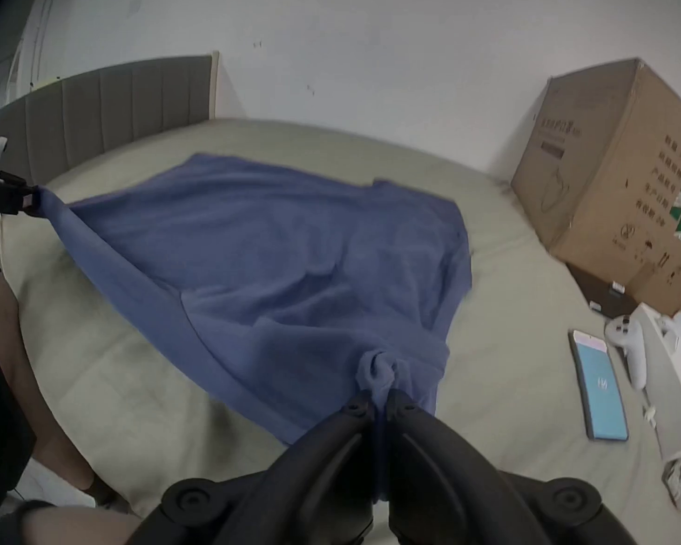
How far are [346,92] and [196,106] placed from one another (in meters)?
0.764

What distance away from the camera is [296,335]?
0.648 ft

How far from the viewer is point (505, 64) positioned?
65.2 cm

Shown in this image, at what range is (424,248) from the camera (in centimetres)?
33.6

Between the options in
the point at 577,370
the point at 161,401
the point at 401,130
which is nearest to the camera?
the point at 161,401

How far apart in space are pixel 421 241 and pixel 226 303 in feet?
0.848

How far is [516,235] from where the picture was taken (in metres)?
0.478

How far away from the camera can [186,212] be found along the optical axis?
350 mm

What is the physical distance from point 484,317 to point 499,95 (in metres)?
0.961

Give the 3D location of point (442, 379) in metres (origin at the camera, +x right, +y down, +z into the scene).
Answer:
(0.088, 0.095, 0.208)

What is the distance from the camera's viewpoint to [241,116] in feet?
3.853

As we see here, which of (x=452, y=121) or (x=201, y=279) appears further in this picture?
(x=452, y=121)

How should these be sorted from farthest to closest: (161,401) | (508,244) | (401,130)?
1. (401,130)
2. (508,244)
3. (161,401)

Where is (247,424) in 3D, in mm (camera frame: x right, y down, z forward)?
(-70, 106, 163)

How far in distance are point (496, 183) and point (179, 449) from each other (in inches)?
41.81

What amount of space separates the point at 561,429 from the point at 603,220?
46.1 cm

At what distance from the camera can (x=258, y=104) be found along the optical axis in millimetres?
1110

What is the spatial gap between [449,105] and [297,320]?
3.374 ft

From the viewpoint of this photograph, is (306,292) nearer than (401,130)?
Yes

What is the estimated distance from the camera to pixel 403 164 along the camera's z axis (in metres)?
0.723

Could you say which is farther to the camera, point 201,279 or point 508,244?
point 508,244

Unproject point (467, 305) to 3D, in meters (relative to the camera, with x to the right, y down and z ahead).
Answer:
(0.150, 0.039, 0.287)

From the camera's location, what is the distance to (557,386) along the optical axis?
7.96 inches
